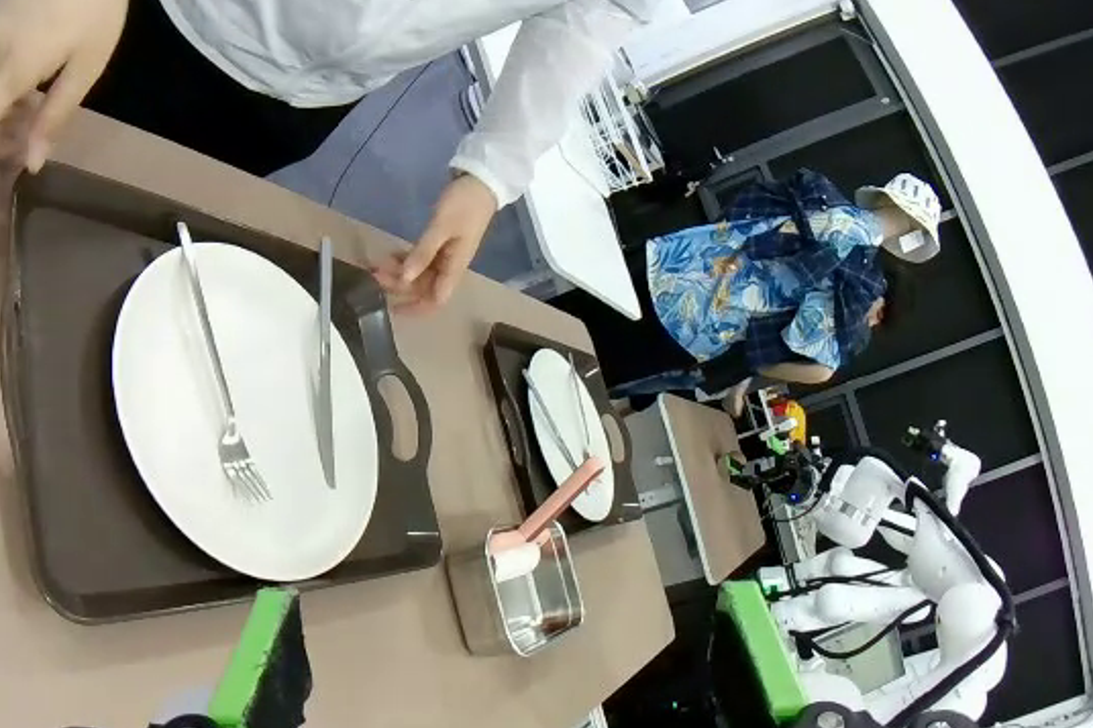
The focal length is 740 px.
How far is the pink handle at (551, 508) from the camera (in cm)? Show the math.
Real span ≈ 10.8 cm
Edge pixels: (523, 537), (600, 459)
Apparent span = √((600 - 523)² + (537 - 459)²) = 110 px
Distance = focal length · real span / apparent span = 740 · 10.8 / 110 = 72.7 cm
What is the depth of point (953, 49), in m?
3.713
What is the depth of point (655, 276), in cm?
203.6
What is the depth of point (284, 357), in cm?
57.2
